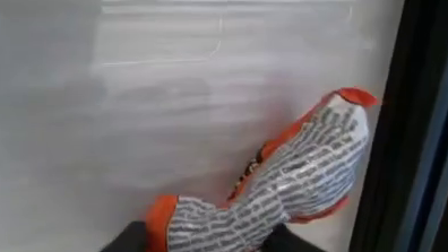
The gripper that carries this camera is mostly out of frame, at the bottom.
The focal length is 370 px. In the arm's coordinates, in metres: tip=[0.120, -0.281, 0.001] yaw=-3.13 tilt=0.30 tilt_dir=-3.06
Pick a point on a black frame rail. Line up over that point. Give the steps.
Black frame rail: at (445, 148)
Where the gripper would land: (208, 244)
Gap right in the image ≈ 0.087 m
Gap up in the image ≈ 0.023 m
Image right, in the arm's axes = (cos(yaw), sin(yaw)) = (cos(-3.13), sin(-3.13)) = (-1.000, -0.012)
Image up, in the arm's axes = (-sin(yaw), cos(yaw)) = (0.012, -1.000)
Move = gap right * image right + gap up * image up = 0.087 * (-1.000, -0.012) + 0.023 * (0.012, -1.000) = (-0.087, -0.024) m
New position = tip + move = (0.120, -0.281) + (-0.087, -0.024) = (0.033, -0.305) m
Length of the move = sqrt((-0.087)^2 + (-0.024)^2) = 0.090 m
Already lined up (within 0.02 m)? 0.090 >= 0.02, so no
